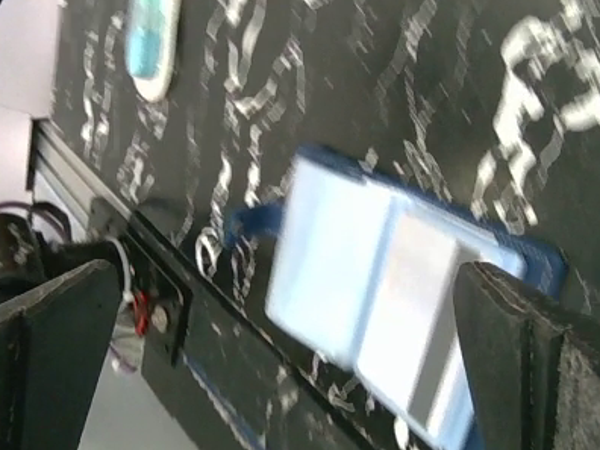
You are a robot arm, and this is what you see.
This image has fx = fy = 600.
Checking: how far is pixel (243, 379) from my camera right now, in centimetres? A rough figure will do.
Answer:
41
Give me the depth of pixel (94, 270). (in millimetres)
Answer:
135
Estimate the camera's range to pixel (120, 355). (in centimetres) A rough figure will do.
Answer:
57
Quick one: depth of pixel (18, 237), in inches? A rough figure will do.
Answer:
17
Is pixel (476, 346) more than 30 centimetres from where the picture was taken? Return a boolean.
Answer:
false
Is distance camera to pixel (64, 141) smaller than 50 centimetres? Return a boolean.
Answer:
false
